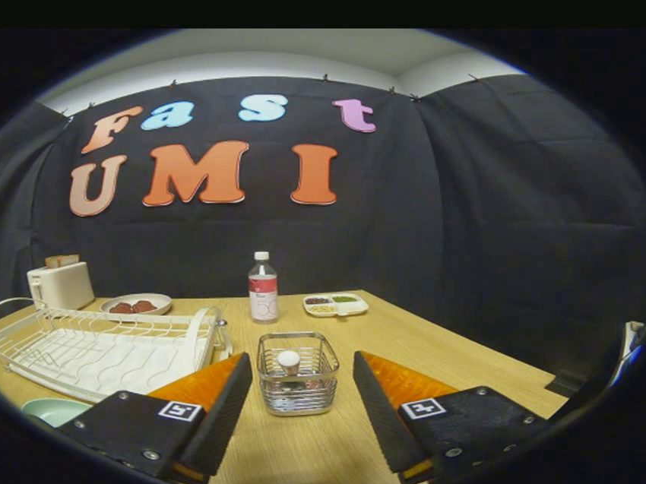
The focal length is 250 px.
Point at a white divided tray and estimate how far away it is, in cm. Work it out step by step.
Pixel: (336, 304)
Endpoints: (303, 305), (368, 305)
Size in pixels = 368 − 303 = 65 px
True size ≈ 16.4 cm
Depth = focal length × true size / size in pixels = 250 × 16.4 / 65 = 63.1 cm
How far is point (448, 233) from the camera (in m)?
0.845
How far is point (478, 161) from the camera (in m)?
0.656
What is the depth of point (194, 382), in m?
0.105
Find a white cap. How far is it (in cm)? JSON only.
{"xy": [262, 257], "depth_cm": 50.0}
